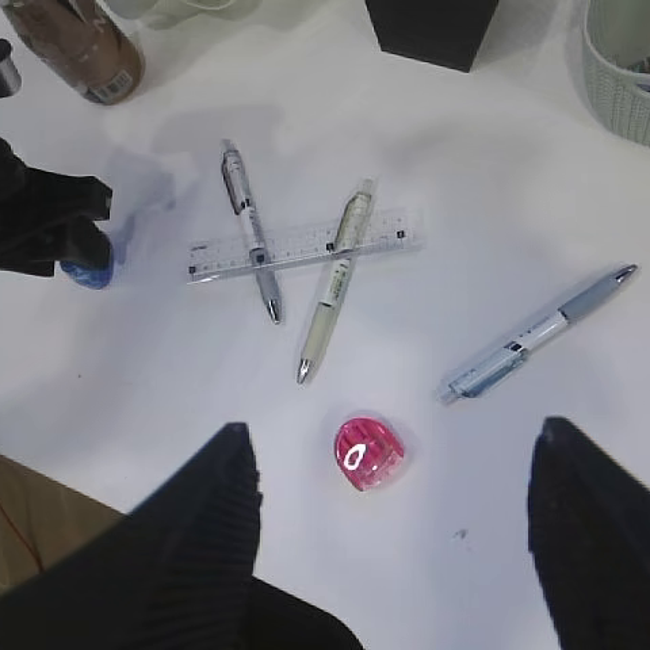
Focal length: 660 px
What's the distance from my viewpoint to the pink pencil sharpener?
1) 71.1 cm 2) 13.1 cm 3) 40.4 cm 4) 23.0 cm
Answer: 3)
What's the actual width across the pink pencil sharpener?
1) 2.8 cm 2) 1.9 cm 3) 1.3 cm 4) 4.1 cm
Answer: 4)
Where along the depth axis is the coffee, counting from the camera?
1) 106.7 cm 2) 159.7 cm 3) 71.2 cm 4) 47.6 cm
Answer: 4)
